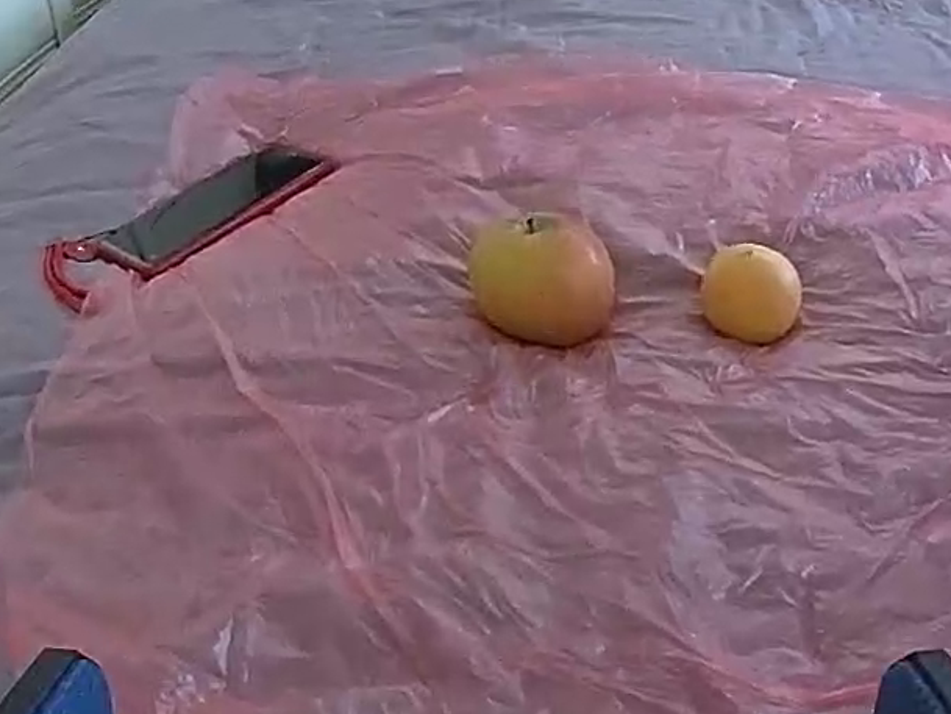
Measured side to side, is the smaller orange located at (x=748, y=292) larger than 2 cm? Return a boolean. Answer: True
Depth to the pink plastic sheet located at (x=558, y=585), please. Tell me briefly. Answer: Around 35.5 cm.
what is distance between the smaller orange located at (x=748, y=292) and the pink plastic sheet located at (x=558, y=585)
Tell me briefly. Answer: Estimated: 19.3 cm.
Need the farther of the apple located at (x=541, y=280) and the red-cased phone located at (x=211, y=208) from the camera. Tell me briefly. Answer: the red-cased phone
